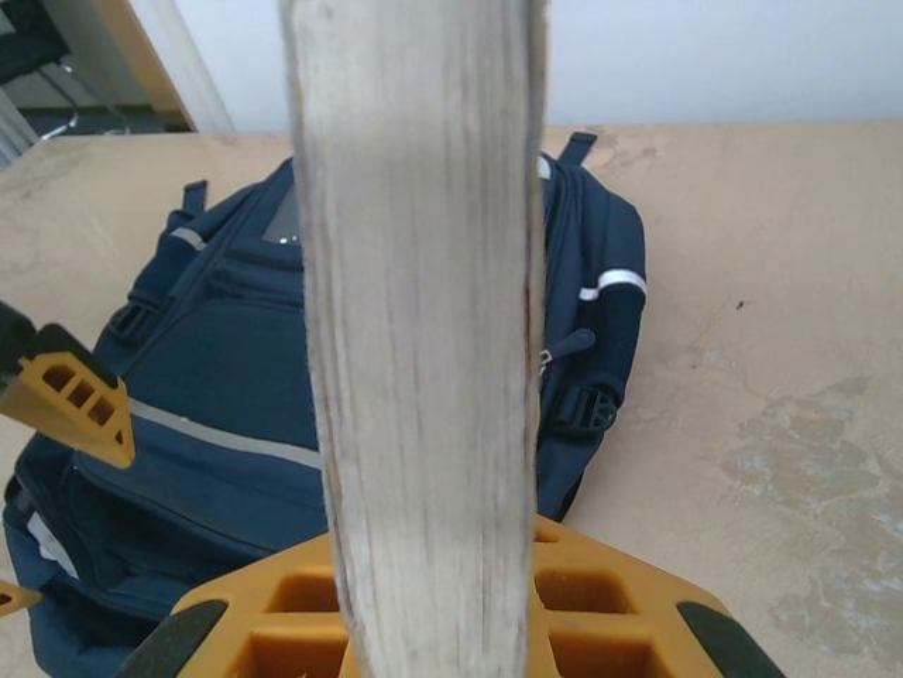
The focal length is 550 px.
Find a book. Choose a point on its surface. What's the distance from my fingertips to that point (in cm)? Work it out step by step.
Where the fingertips would meet: pixel (460, 547), depth ≈ 9.4 cm
Book: pixel (425, 312), depth ≈ 4.7 cm
Forward = object depth - fingertip depth = 4.7 - 9.4 = -4.7 cm
Right of the fingertips ≈ -0.3 cm
Down from the fingertips ≈ -3.8 cm
Straight-line distance = √(forward² + right² + down²) = √((-4.7)² + (-0.3)² + (-3.8)²) = 6.1 cm
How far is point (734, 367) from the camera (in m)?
0.371
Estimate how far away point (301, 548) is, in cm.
7.6
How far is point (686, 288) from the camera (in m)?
0.421
